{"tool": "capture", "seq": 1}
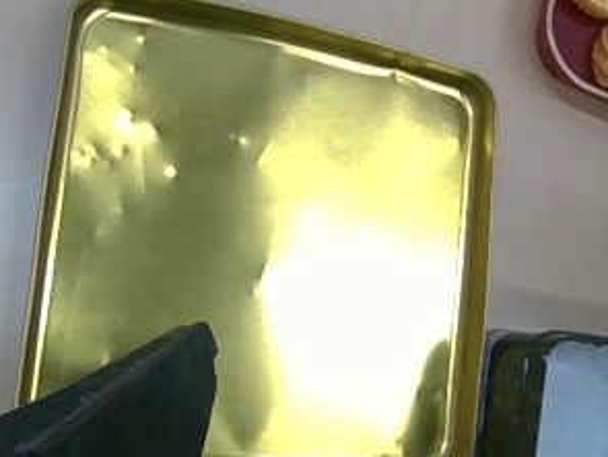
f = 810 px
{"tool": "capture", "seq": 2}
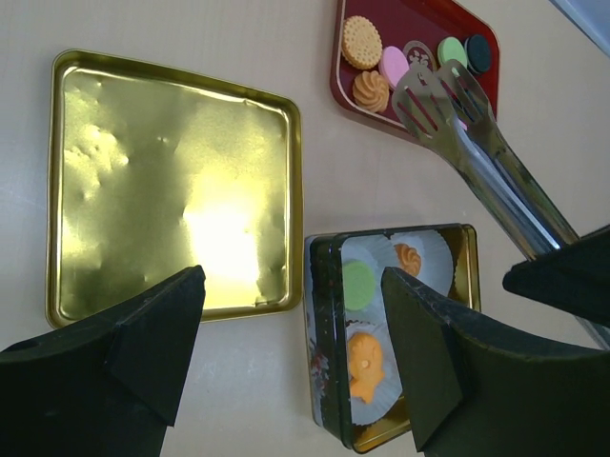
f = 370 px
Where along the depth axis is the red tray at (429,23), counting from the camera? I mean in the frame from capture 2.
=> Roughly 40.6 centimetres.
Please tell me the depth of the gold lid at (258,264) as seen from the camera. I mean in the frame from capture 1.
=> The camera is 32.2 centimetres from the gold lid at (258,264).
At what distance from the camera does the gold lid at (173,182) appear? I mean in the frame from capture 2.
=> Its depth is about 26.4 centimetres.
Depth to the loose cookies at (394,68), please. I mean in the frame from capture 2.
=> Maybe 36.6 centimetres.
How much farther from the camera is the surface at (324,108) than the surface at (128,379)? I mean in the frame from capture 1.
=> It's 21.7 centimetres deeper.
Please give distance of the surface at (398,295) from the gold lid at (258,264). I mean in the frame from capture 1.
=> Around 6.1 centimetres.
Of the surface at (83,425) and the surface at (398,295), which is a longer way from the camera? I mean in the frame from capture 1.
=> The more distant is the surface at (398,295).
